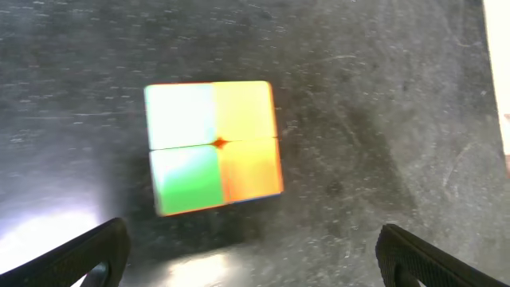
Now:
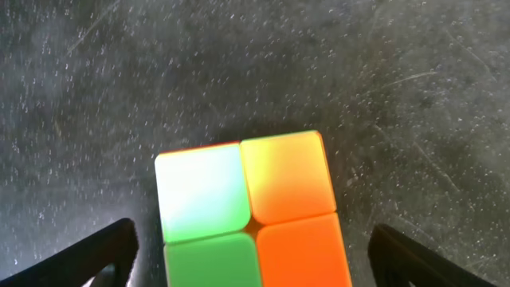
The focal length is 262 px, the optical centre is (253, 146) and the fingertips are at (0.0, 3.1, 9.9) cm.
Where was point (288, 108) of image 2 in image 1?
[243, 70]
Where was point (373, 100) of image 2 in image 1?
[308, 71]
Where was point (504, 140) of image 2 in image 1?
[392, 112]
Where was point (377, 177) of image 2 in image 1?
[305, 130]
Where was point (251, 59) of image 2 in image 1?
[215, 24]
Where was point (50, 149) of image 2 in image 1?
[24, 80]
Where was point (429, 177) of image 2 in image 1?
[340, 133]
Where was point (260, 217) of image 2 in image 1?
[224, 136]
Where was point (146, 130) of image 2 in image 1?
[120, 73]
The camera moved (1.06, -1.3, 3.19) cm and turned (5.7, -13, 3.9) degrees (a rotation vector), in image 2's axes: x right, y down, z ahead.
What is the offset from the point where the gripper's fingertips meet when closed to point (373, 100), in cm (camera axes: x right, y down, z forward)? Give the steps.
Match in image 1: (308, 71)
Lens distortion: small
Without the rotation = (308, 71) rotated by (-5.7, 13, -3.9) degrees = (367, 88)
Disparity in y = 88 - 100 = -12 px
Pixels from centre = 88 - 146 = -58 px
Depth = (focal length × move down - pixels from centre × move ahead) / disparity = (262 × (-1.3) - (-58) × 3.19) / (-12) = (-340.6 - (-185.02)) / (-12) = -155.58 / (-12) = 13.0 cm
Right of the camera = (x - centre x) × depth / focal length = (373 - 253) × 13.0 / 262 = 6.0 cm
Down from the camera = (y - centre y) × depth / focal length = (100 - 146) × 13.0 / 262 = -2.3 cm
Offset = (right, down, depth) - fingertips = (6.0, -2.3, 13.0) - (0.0, 3.1, 9.9) = (6.0, -5.4, 3.1) cm
Between the fingers? no
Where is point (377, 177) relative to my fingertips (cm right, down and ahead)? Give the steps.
Match in image 1: (305, 130)
Lens distortion: small
Without the rotation = (305, 130) rotated by (-5.7, 13, -3.9) degrees = (370, 150)
Disparity in y = 150 - 177 = -27 px
Pixels from centre = 150 - 146 = 4 px
Depth = (focal length × move down - pixels from centre × move ahead) / disparity = (262 × (-1.3) - 4 × 3.19) / (-27) = (-340.6 - 12.76) / (-27) = -353.36 / (-27) = 13.1 cm
Right of the camera = (x - centre x) × depth / focal length = (377 - 253) × 13.1 / 262 = 6.2 cm
Down from the camera = (y - centre y) × depth / focal length = (177 - 146) × 13.1 / 262 = 1.5 cm
Offset = (right, down, depth) - fingertips = (6.2, 1.5, 13.1) - (0.0, 3.1, 9.9) = (6.2, -1.6, 3.2) cm
Between the fingers? no
